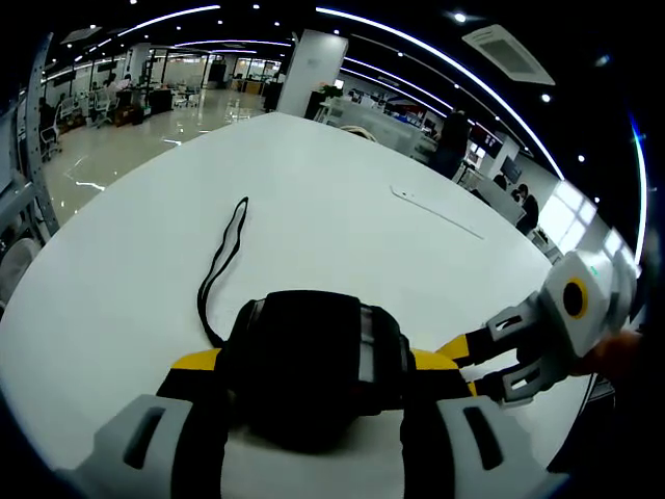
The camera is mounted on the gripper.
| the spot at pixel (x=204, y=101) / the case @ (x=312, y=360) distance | 588.0 centimeters |
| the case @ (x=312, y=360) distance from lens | 7.4 centimeters |
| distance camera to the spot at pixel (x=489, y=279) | 34.0 centimeters |
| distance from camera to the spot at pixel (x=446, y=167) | 257.3 centimeters |
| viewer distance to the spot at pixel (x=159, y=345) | 11.0 centimeters |
